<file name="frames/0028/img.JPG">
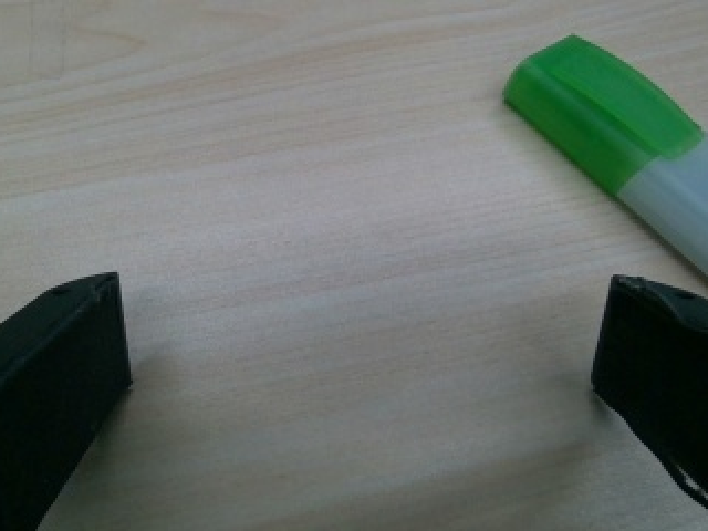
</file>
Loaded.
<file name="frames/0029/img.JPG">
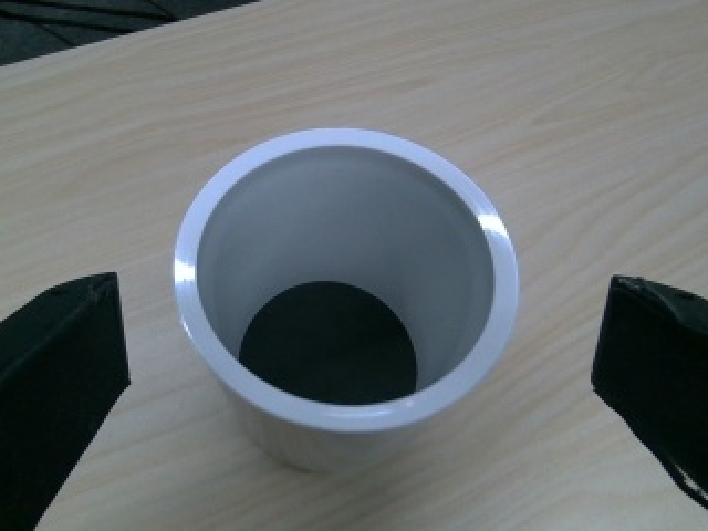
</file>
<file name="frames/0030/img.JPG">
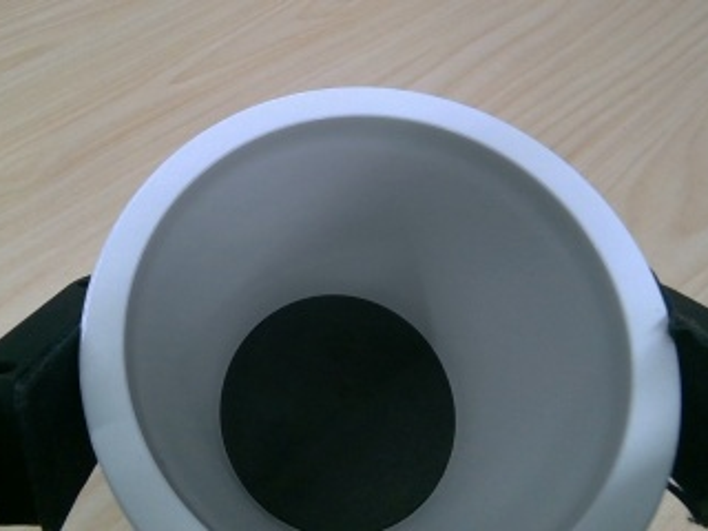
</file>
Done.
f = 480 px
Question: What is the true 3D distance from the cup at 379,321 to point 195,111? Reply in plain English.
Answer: About 13.0 cm.

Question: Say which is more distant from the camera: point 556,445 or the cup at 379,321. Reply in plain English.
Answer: That would be the cup at 379,321.

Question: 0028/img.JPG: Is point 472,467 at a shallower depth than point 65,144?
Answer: yes

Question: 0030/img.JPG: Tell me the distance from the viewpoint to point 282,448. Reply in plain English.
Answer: Depth: 12.5 cm.

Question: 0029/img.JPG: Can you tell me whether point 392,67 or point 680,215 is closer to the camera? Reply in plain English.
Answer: It looks like point 680,215 is nearer.

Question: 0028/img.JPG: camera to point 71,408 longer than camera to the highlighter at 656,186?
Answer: no

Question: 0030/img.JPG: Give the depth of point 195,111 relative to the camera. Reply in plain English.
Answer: Approximately 20.6 cm.

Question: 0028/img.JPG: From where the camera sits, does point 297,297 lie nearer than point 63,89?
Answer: yes

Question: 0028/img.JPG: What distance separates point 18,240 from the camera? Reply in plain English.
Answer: Somewhere near 10.2 cm.

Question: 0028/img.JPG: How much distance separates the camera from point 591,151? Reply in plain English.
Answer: About 11.6 cm.

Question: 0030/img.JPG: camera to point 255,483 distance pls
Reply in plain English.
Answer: Roughly 12.1 cm from the viewpoint.

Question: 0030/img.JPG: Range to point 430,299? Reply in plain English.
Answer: Roughly 12.3 cm.

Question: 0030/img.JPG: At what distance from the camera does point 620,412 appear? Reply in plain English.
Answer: It's about 7.3 cm away.

